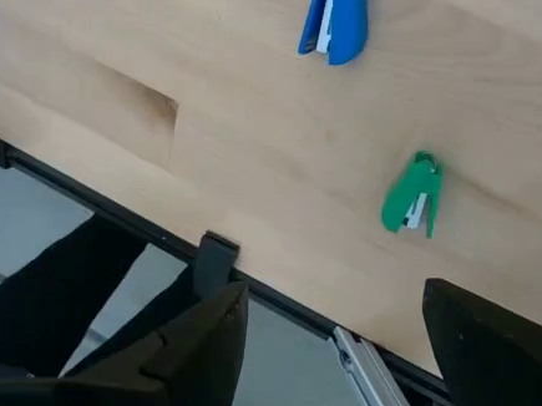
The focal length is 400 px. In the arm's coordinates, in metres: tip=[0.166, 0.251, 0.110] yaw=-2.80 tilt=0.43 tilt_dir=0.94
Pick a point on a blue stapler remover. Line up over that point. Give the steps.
Blue stapler remover: at (337, 25)
Where the gripper would land: (398, 146)
Error right in the image ≈ -0.029 m
Error up in the image ≈ 0.054 m
Image right, in the arm's axes = (cos(yaw), sin(yaw)) = (cos(-2.80), sin(-2.80)) = (-0.942, -0.335)
Image up, in the arm's axes = (-sin(yaw), cos(yaw)) = (0.335, -0.942)
Move = error right * image right + error up * image up = -0.029 * (-0.942, -0.335) + 0.054 * (0.335, -0.942) = (0.045, -0.041) m
New position = tip + move = (0.166, 0.251) + (0.045, -0.041) = (0.211, 0.210) m
Distance to move = sqrt(0.045^2 + (-0.041)^2) = 0.061 m
Lined up before the move (within 0.02 m)? 0.061 >= 0.02, so no
